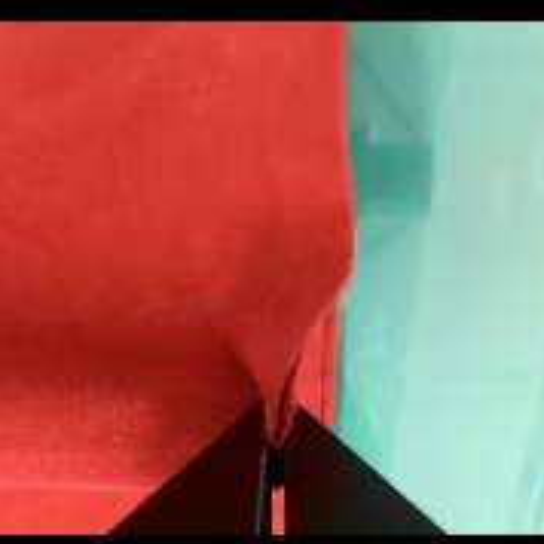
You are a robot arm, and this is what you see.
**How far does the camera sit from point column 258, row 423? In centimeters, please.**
15.0

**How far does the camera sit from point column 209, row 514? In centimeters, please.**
10.7

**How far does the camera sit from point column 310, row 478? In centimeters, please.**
12.7

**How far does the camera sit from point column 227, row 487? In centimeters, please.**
11.6

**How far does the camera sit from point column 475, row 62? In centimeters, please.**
23.9

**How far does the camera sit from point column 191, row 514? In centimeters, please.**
10.6

